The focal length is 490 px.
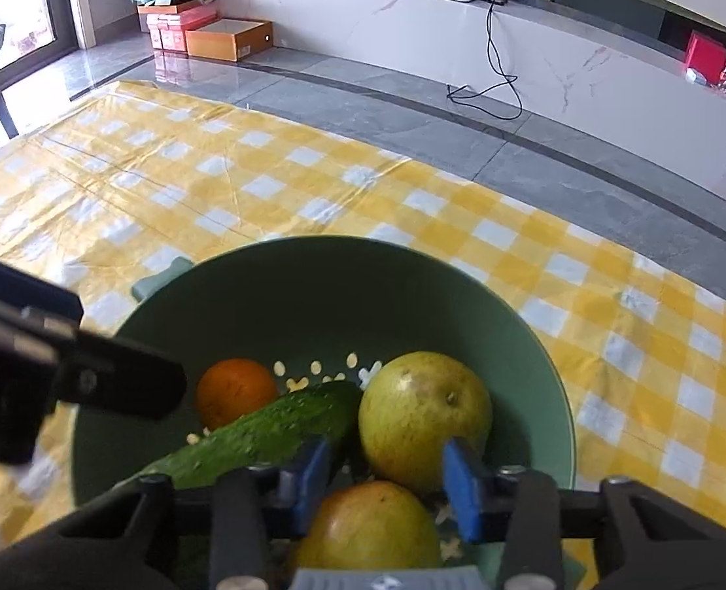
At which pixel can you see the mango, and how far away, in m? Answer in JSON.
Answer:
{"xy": [369, 528], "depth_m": 0.161}

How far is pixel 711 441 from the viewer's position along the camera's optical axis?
0.240 m

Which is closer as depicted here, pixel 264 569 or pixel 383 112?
pixel 264 569

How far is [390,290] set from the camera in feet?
0.788

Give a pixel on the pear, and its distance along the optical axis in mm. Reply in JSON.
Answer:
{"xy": [424, 416], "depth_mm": 185}

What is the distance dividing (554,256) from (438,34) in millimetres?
1336

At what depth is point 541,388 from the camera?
0.187 metres

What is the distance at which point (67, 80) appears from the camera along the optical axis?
5.831 ft

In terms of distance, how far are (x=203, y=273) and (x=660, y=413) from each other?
0.896 ft

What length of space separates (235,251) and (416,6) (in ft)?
4.880

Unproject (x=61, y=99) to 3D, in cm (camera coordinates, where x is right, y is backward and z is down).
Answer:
(-124.7, -162.7, -82.7)

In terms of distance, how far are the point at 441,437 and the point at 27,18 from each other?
287.8 centimetres

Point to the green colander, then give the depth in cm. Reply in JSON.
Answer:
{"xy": [330, 284], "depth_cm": 24.5}

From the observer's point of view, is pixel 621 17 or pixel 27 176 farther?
pixel 621 17

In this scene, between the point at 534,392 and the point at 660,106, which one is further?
the point at 660,106

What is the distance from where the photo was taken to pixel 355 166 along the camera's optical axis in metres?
0.420

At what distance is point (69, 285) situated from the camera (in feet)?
1.050

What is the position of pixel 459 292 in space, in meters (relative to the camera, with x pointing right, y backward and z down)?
(0.044, -0.222, -0.001)

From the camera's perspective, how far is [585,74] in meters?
1.234

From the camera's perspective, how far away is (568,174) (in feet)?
3.859
